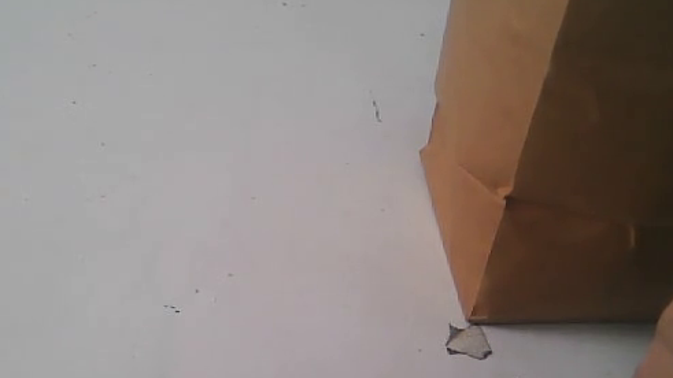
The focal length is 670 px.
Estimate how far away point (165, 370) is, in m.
0.296
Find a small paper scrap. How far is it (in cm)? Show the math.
Pixel: (469, 343)
Opposite edges: (446, 337), (490, 344)
Apparent span = √((490 − 446)² + (344 − 337)²) = 45 px
Physical span ≈ 2.0 cm
Distance from the camera = focal length × physical span ÷ apparent span = 670 × 2.0 ÷ 45 = 29.8 cm
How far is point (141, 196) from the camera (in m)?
0.392
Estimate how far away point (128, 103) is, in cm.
47.4
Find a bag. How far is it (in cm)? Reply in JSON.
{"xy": [583, 145], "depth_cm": 25.4}
